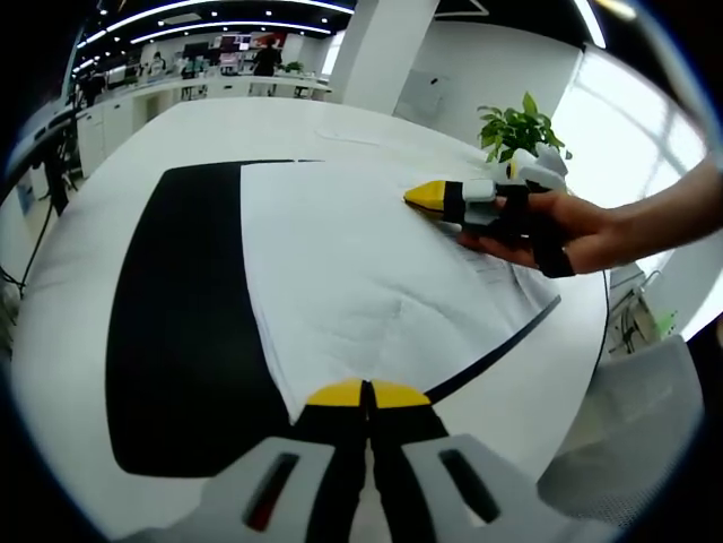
What is the distance between the camera and pixel (391, 269), in cm? Round it. Don't use digits.
nineteen centimetres
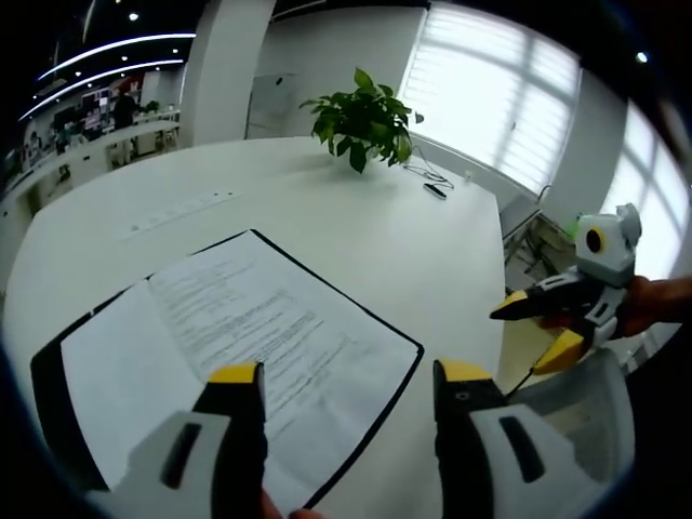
What is the distance between the camera and pixel (317, 368), in cm? Round it. Don't use digits.
twenty centimetres
